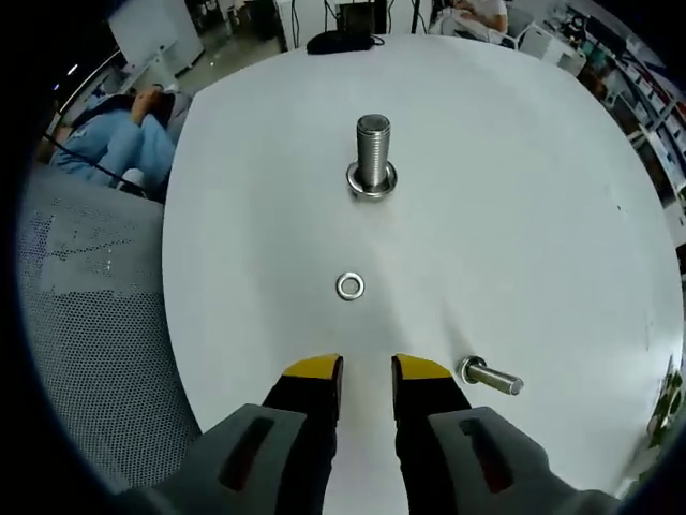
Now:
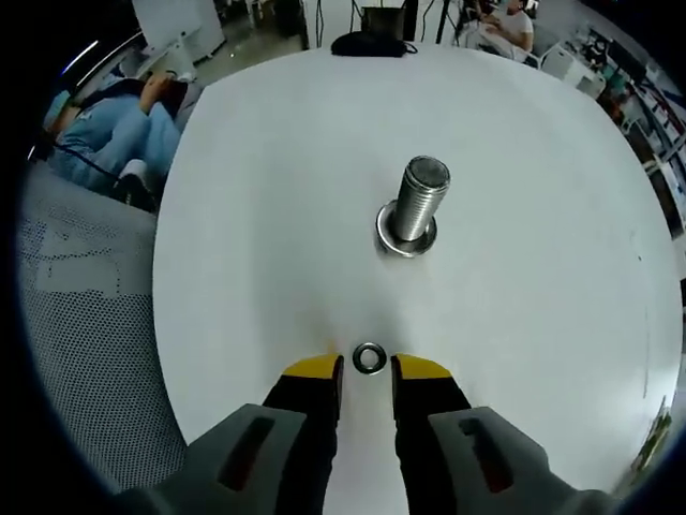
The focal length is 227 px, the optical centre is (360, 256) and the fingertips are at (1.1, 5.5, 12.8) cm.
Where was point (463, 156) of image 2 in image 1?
[433, 132]
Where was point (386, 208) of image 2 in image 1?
[353, 165]
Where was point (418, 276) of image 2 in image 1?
[386, 215]
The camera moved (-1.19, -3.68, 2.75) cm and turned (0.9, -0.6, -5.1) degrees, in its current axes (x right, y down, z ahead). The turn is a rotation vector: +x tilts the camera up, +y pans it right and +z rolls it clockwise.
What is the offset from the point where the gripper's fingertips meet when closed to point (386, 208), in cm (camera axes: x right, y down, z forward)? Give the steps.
Same point in image 1: (353, 165)
Lens distortion: too large to triangulate
Estimated depth ~ 13.4 cm
Right of the camera = (x - centre x) * depth / focal length = (386 - 360) * 13.4 / 227 = 1.5 cm
Down from the camera = (y - centre y) * depth / focal length = (208 - 256) * 13.4 / 227 = -2.8 cm
Offset = (right, down, depth) - fingertips = (1.5, -2.8, 13.4) - (1.1, 5.5, 12.8) = (0.4, -8.3, 0.6) cm
If I closed now, would that point be between the fingertips? no
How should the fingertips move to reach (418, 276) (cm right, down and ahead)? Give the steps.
Same point in image 1: (386, 215)
Lens distortion: small
Without the rotation = (386, 215) rotated by (-0.9, 0.6, 5.1) degrees = (392, 221)
Shift in y = 221 - 276 = -55 px
Pixels from centre = 221 - 256 = -35 px
Depth = (focal length * move down - pixels from centre * move ahead) / shift = (227 * (-3.68) - (-35) * 2.75) / (-55) = (-835.36 - (-96.25)) / (-55) = -739.11 / (-55) = 13.4 cm
Right of the camera = (x - centre x) * depth / focal length = (418 - 360) * 13.4 / 227 = 3.4 cm
Down from the camera = (y - centre y) * depth / focal length = (276 - 256) * 13.4 / 227 = 1.2 cm
Offset = (right, down, depth) - fingertips = (3.4, 1.2, 13.4) - (1.1, 5.5, 12.8) = (2.3, -4.3, 0.6) cm
If I closed now, would that point be between the fingertips? no
